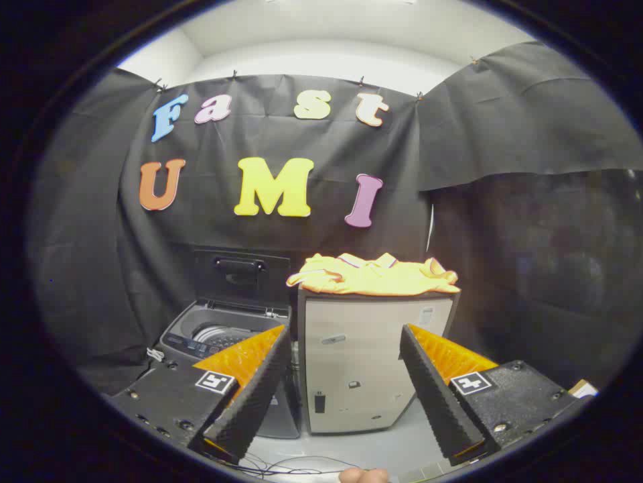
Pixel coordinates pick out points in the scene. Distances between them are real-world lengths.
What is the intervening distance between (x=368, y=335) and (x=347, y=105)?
1207mm

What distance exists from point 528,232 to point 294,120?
116.3 centimetres

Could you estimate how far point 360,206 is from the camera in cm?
101.8

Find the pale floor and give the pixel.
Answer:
[371,446]

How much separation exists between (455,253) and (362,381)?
2.334 ft

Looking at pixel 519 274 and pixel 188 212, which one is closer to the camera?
pixel 519 274

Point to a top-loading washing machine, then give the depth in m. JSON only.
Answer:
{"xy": [217, 335], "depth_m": 0.635}

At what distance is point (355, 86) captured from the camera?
0.94m

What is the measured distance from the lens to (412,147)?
98.5 cm

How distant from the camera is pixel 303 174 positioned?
38.49 inches

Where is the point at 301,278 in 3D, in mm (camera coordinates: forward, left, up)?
(466, 46, -93)

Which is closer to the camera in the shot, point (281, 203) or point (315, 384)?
point (315, 384)

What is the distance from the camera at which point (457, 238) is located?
80.8cm

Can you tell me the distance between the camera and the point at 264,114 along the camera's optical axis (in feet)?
3.02

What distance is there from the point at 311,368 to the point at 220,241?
0.80 metres

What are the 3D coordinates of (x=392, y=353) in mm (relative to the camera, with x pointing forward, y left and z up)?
(448, -166, -320)

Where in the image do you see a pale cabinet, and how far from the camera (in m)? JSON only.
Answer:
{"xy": [371, 362], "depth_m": 0.453}

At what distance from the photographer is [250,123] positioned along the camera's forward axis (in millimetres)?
921

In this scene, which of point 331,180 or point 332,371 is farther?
point 331,180

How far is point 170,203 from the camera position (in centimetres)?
93.2
